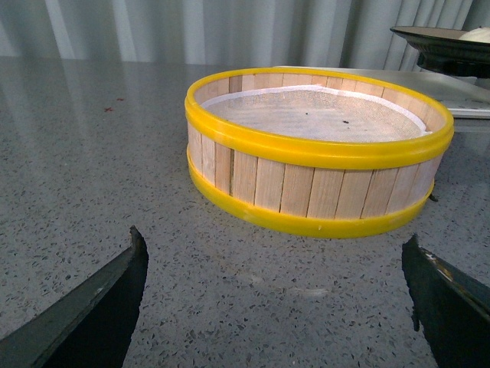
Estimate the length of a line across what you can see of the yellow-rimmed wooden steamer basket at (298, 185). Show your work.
True size: about 17.7 cm
Opposite edges: (188, 139), (437, 166)
Apparent size = sqrt((437 - 188)^2 + (166 - 139)^2) = 250 px
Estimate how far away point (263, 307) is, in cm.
15.6
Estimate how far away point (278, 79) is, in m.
0.354
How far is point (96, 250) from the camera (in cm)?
18.4
